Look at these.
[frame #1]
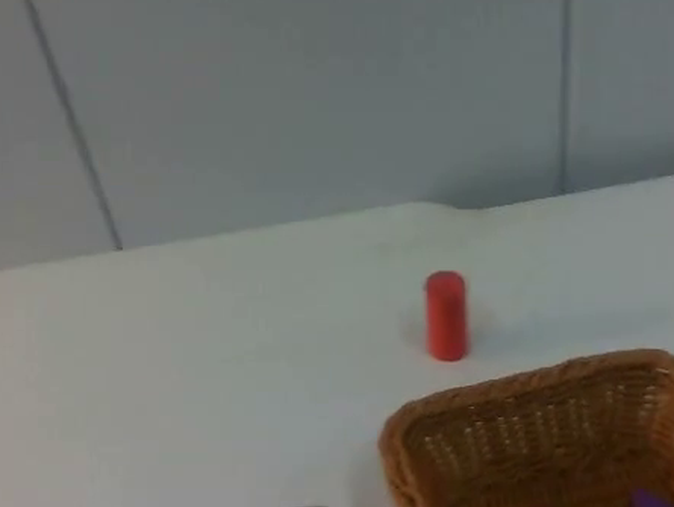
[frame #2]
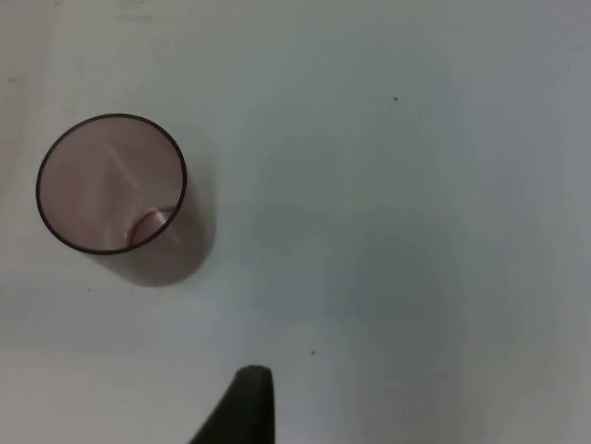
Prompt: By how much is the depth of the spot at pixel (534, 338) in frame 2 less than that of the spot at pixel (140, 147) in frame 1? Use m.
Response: 0.438

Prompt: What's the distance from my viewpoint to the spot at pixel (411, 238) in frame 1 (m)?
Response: 0.802

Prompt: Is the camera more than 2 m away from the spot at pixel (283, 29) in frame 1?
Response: no

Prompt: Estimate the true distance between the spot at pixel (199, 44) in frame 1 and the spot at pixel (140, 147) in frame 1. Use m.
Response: 0.105

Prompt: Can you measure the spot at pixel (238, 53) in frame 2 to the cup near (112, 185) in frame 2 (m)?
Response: 0.134

